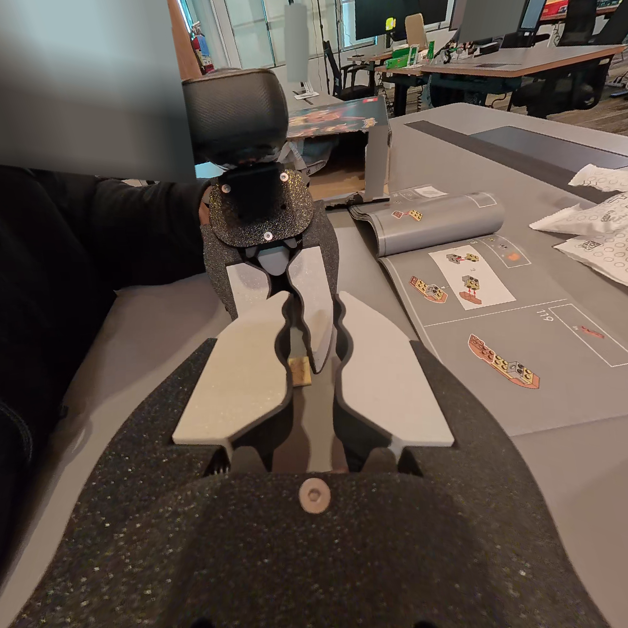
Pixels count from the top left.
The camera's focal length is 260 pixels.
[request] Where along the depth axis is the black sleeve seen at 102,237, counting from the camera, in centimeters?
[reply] 28 centimetres
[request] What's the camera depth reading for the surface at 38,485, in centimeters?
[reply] 18 centimetres
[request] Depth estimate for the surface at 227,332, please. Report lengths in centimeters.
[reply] 10 centimetres
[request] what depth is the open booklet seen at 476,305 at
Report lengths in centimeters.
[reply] 22 centimetres
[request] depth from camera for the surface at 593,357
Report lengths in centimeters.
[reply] 18 centimetres
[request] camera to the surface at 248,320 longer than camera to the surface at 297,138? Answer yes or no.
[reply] No
